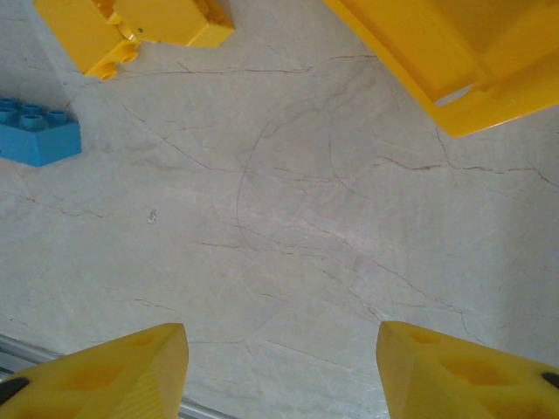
Relative to the gripper's fingertips, the closer of the yellow lego at <131, 30> and the blue lego at <35, 131> is the yellow lego.
The photo shows the yellow-orange container at <454, 52>, relative to the blue lego at <35, 131>, on the right.
the depth move for the blue lego at <35, 131> to reach the yellow-orange container at <454, 52>, relative to the camera, is closer
